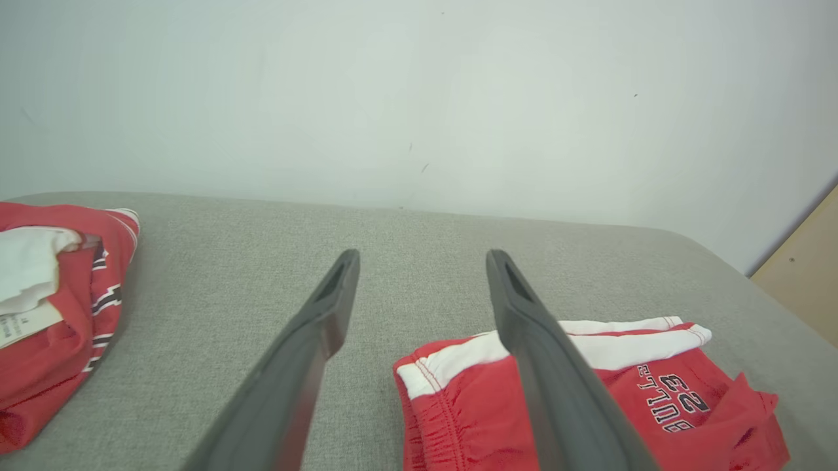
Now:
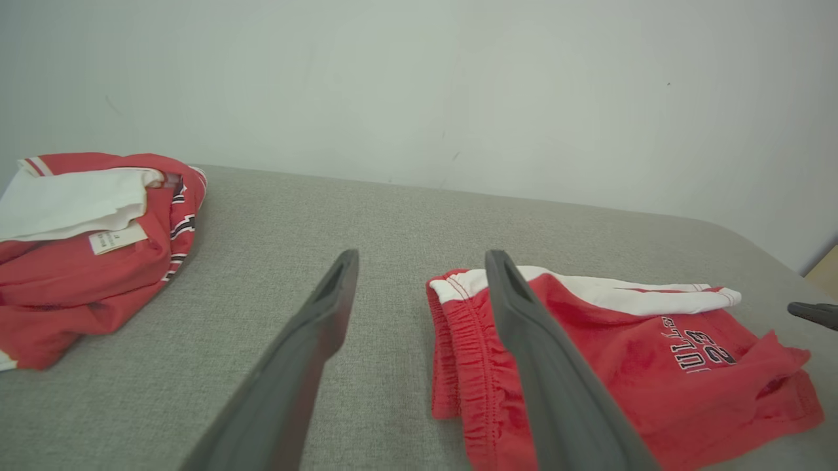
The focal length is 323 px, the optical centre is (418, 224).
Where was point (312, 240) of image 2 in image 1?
[265, 296]
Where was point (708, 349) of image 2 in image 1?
[682, 398]
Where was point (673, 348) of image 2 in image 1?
[649, 401]
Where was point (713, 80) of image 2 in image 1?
[677, 92]
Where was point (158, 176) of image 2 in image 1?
[74, 239]
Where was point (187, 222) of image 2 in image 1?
[111, 295]
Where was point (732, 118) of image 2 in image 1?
[693, 128]
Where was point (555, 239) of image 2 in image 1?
[528, 272]
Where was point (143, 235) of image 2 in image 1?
[57, 317]
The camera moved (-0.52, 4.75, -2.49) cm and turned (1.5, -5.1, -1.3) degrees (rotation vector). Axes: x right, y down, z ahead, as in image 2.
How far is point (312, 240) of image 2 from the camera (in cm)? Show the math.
Same point in image 1: (265, 296)
Lens distortion: small
With the camera's turn undone = (265, 296) rotated by (-1.5, 5.1, 1.3) degrees = (296, 299)
Disparity in y = 299 - 240 = 59 px
Pixels from centre = 299 - 224 = 75 px
Depth = (focal length × move down - pixels from centre × move ahead) / disparity = (323 × 4.75 - 75 × (-2.49)) / 59 = (1534.25 - (-186.75)) / 59 = 1721 / 59 = 29.2 cm
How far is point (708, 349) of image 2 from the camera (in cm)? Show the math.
Same point in image 1: (682, 398)
Lens distortion: too large to triangulate
Depth by eye ≈ 24.2 cm
